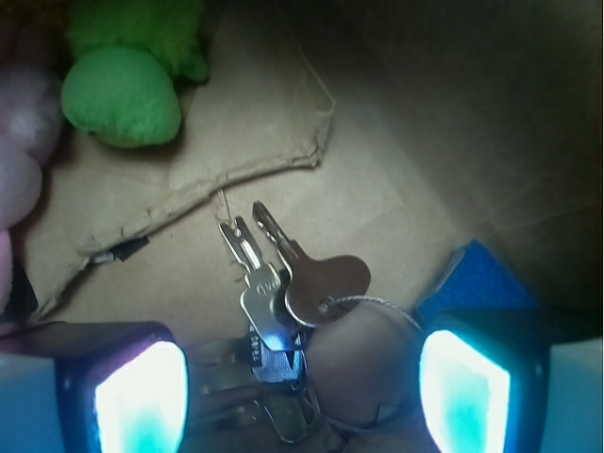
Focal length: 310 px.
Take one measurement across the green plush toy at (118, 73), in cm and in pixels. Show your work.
Real span ≈ 4.6 cm
Endpoints: (68, 73), (207, 73)
Span in pixels = 207 - 68 = 139 px
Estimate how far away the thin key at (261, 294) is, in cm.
11.2
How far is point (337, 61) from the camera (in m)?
0.115
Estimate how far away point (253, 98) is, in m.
0.117
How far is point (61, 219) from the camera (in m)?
0.113
